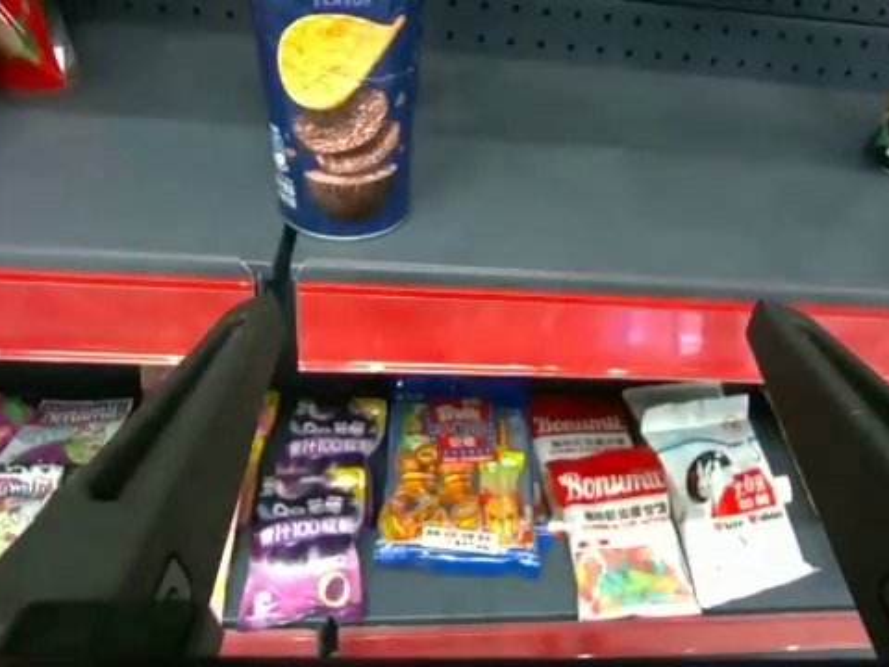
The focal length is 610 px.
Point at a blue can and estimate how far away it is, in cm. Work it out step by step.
Pixel: (338, 112)
Edge pixels: (269, 120), (412, 120)
Size in the image = 412 − 269 = 143 px
Actual size ≈ 5.9 cm
Distance from the camera = focal length × actual size ÷ size in the image = 610 × 5.9 ÷ 143 = 25.2 cm
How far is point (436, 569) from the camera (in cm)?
58.6
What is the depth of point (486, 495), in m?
0.63
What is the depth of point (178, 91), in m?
0.37
